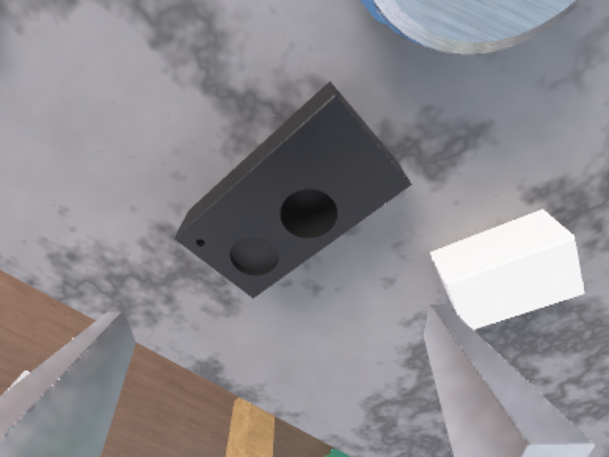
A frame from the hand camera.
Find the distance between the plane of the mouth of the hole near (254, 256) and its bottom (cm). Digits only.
0.4

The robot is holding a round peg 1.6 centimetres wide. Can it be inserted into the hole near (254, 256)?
Yes.

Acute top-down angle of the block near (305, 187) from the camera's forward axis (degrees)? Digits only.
49

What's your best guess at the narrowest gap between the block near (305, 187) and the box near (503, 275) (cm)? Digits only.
5.7

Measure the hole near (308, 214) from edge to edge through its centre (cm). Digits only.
2.5

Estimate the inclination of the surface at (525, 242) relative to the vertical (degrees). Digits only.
0

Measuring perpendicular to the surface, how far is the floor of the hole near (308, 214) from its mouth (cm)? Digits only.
2.1

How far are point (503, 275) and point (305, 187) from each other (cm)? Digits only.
10.8

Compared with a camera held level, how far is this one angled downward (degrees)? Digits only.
56

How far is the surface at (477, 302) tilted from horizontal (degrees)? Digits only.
0

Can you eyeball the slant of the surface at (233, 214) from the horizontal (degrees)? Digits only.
0

